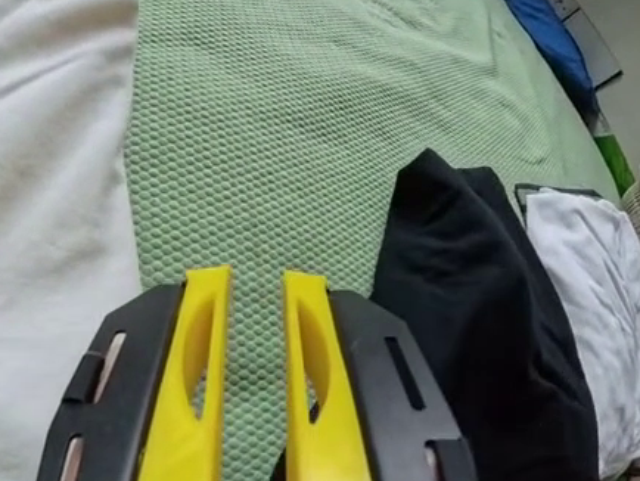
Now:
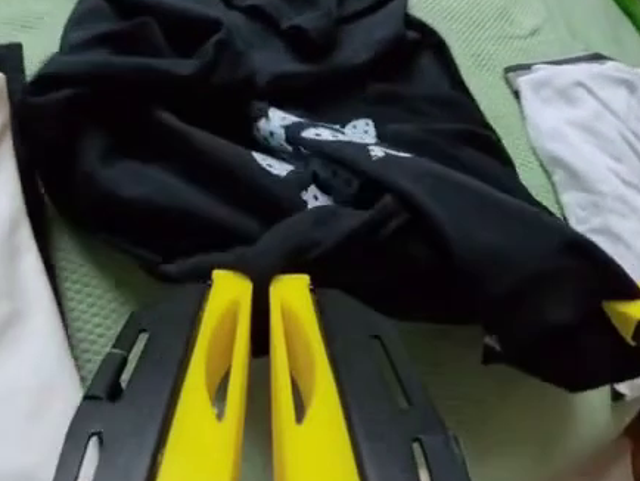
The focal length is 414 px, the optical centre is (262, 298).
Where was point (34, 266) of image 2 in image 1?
[126, 203]
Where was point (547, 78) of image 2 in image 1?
[551, 201]
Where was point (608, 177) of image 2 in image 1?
[589, 295]
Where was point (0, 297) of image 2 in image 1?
[82, 221]
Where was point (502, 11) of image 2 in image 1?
[518, 135]
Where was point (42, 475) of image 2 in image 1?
hidden
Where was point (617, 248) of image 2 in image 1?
[588, 356]
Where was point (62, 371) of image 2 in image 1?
hidden
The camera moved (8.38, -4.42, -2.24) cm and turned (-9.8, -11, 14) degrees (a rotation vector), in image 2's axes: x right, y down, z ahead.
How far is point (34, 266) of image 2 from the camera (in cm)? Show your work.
In image 1: (126, 203)
Lens distortion: too large to triangulate
Estimated depth ≈ 20.4 cm
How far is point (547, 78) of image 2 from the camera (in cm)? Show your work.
In image 1: (551, 201)
Lens distortion: too large to triangulate
Estimated depth ≈ 37.8 cm
